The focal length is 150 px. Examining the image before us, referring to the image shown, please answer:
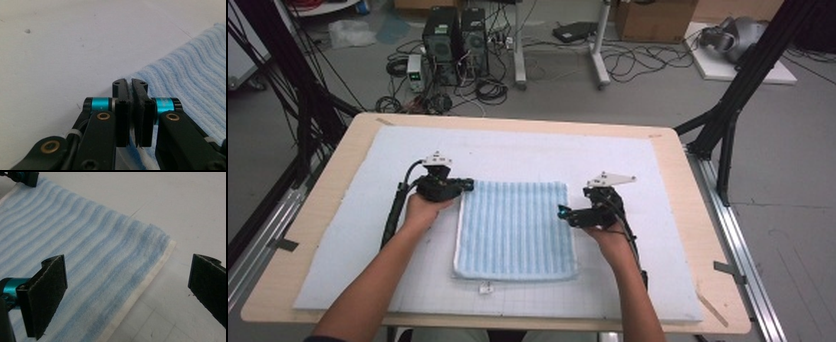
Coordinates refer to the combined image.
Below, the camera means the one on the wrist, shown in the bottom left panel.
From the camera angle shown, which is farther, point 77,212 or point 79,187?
point 79,187

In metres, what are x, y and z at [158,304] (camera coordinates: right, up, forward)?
(0.041, -0.042, 0.138)

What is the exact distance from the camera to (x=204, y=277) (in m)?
0.085

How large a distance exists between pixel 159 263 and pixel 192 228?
6.7cm

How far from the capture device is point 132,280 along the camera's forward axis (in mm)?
153

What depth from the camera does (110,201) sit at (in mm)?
234

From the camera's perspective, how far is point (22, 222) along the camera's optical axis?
22.5cm

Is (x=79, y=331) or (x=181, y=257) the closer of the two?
(x=79, y=331)

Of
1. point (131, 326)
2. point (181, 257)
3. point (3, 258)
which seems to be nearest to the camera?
point (131, 326)

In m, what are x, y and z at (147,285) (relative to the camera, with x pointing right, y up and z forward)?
(0.033, -0.027, 0.149)

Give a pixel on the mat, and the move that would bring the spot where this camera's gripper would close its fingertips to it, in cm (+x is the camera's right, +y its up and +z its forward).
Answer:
[137, 249], offset (2.0, 1.5, 6.3)

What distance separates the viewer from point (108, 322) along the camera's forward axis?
0.132 m

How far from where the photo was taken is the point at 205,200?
8.38 inches

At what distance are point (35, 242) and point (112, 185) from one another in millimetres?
157

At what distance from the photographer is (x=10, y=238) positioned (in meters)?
0.207

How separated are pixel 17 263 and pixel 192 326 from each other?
0.193 metres

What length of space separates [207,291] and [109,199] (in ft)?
0.644

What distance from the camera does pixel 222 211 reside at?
19.8 cm
